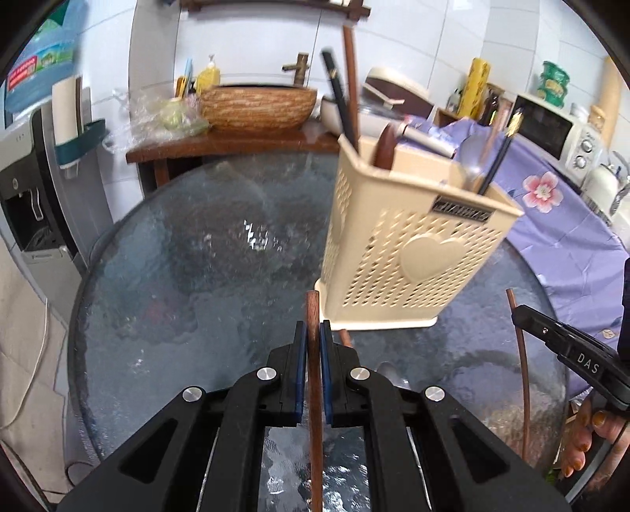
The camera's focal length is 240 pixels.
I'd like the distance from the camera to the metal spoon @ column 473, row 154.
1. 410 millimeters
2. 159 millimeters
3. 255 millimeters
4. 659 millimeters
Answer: 2
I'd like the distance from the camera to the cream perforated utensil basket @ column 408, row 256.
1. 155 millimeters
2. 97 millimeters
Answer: 1
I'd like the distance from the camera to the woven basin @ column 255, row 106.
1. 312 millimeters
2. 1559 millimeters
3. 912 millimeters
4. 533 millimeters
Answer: 4
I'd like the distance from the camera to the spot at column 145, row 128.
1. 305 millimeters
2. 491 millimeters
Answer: 2
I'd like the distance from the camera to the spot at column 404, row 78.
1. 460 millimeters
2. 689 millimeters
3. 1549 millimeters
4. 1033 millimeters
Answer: 2
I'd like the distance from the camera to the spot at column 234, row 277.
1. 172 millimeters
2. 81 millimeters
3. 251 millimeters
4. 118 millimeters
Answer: 3
